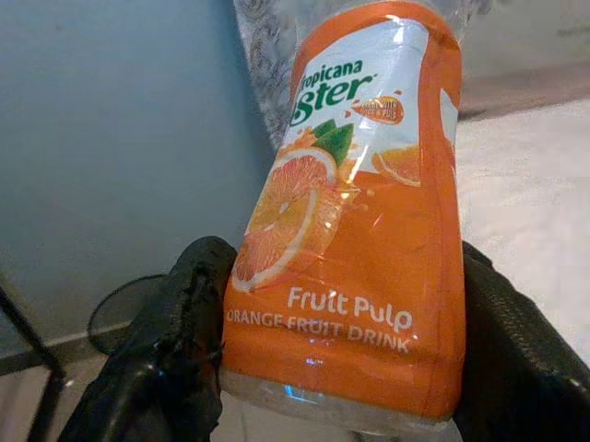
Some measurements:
<question>What's the spatial distance between the label at (360, 230) and the point at (393, 327)?</question>
<answer>18 mm</answer>
<question>What's the spatial distance between the point at (359, 248) and the point at (305, 252)?</question>
<answer>10 mm</answer>
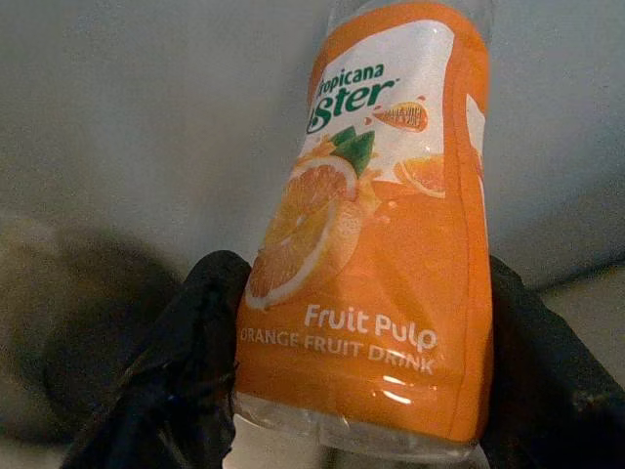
<question>What's the spatial distance between the point at (367, 408) and the point at (167, 79)?</question>
<answer>257 mm</answer>
<question>What's the spatial distance between the point at (536, 331) and the orange drink bottle at (376, 234)?</question>
<answer>30 mm</answer>
